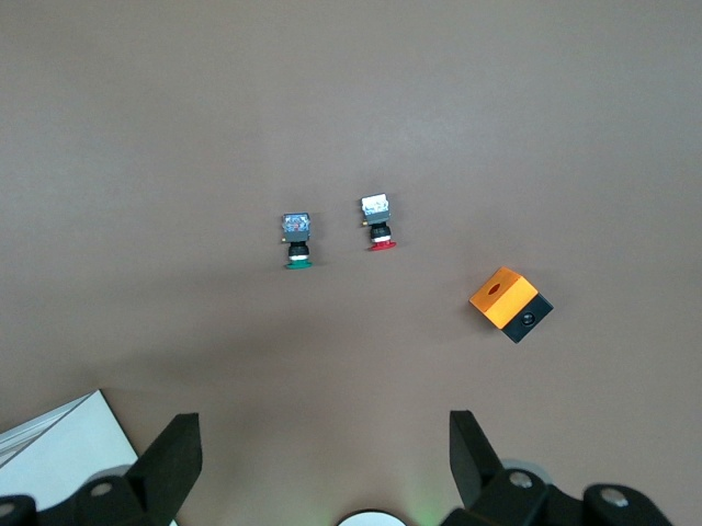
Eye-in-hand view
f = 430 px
Question: Check whether the distance from the camera to the spot at 129,184 is below 100 cm. Answer yes or no.
Answer: Yes

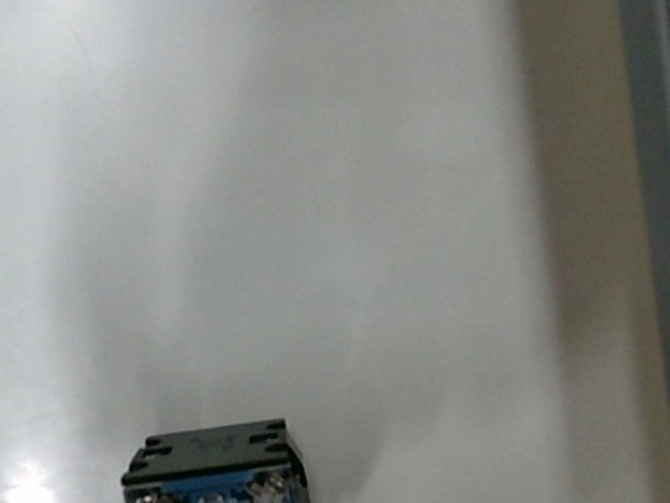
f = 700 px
Question: Check whether the distance from the camera to the spot at 512,207 is below 10 cm. Answer yes or no.
Answer: No

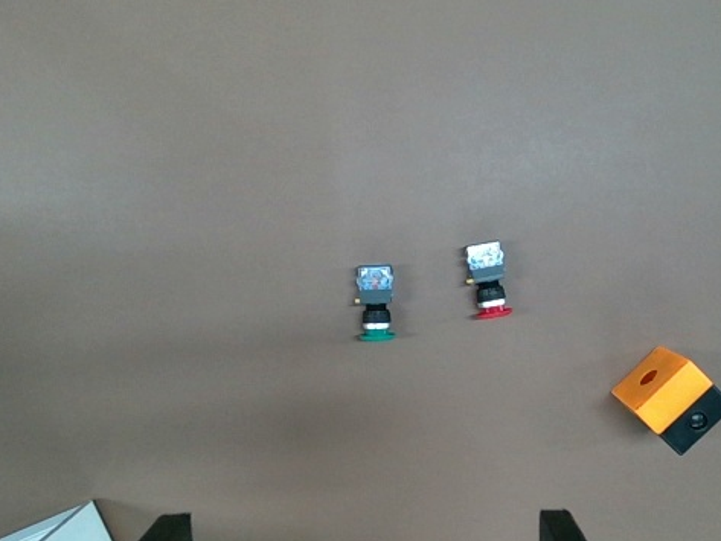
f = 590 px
Question: Check whether the distance from the camera to the spot at 119,476 is below 40 cm. Answer yes or no.
Answer: No

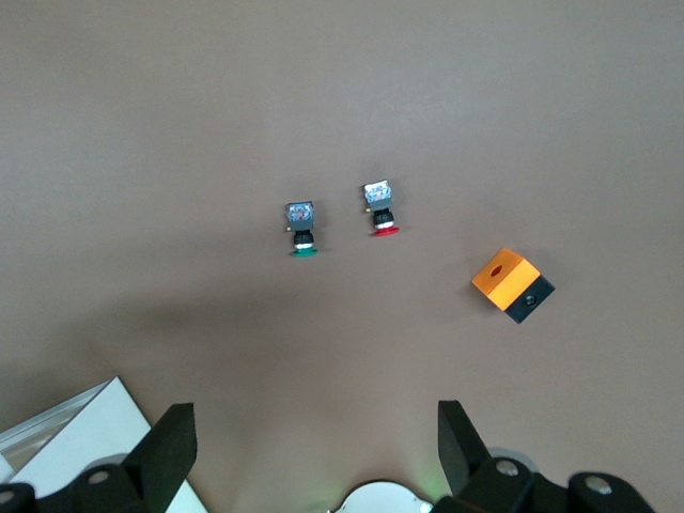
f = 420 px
Question: Check whether the distance from the camera to the spot at 130,213 is below 30 cm. Answer yes or no.
Answer: No

